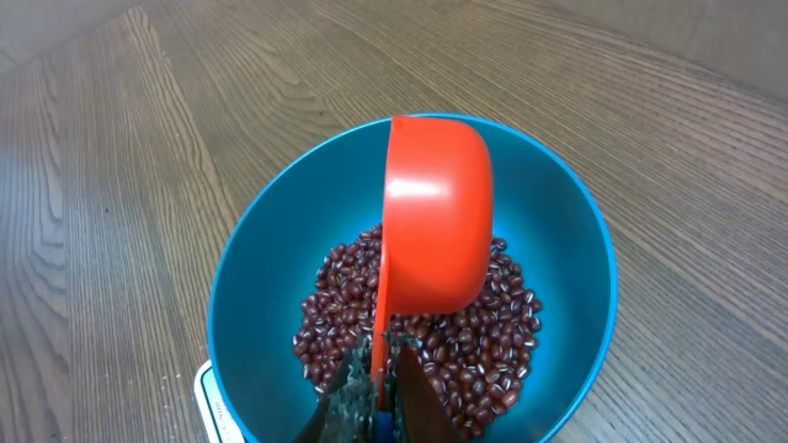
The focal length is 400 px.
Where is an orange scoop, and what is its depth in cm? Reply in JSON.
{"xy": [438, 167], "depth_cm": 10.3}
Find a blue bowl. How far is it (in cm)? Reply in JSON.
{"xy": [318, 204], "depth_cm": 22.7}
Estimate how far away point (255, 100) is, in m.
0.44
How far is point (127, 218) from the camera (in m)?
0.38
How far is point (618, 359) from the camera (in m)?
0.21
